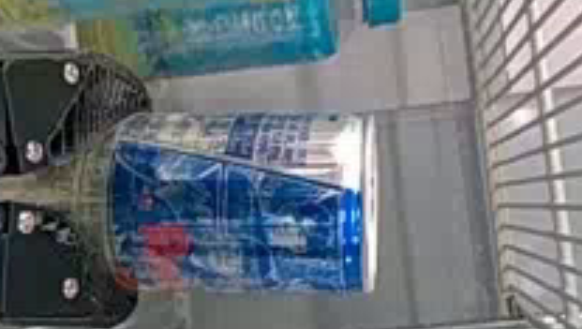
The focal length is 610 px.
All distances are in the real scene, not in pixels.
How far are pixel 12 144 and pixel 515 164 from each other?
432 mm

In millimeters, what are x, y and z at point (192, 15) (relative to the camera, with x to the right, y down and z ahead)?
(-60, -92, 386)

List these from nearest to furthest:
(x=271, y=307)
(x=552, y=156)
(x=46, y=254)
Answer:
(x=46, y=254)
(x=552, y=156)
(x=271, y=307)

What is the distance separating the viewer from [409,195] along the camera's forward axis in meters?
0.53

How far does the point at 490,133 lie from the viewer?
0.50 meters

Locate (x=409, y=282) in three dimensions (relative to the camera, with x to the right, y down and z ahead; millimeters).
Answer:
(104, 104, 528)

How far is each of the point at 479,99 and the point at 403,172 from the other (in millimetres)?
90

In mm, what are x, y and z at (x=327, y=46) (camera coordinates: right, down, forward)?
(24, -75, 391)

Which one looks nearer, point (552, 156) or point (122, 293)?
point (122, 293)

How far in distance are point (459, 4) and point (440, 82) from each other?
7.4cm

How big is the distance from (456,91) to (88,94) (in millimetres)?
409

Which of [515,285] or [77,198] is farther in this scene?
[515,285]

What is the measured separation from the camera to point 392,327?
1.721 feet

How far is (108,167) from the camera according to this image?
0.15 m

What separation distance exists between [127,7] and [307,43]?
5.22 inches

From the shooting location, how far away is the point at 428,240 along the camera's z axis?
0.53 meters

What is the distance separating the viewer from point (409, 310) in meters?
0.53

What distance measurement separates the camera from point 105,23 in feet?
1.30

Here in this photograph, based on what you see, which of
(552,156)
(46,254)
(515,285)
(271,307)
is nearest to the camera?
(46,254)

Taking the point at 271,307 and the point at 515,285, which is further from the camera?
the point at 271,307

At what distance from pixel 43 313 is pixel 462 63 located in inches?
17.46

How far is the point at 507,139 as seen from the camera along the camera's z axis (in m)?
0.44

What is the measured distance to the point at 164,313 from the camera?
520mm
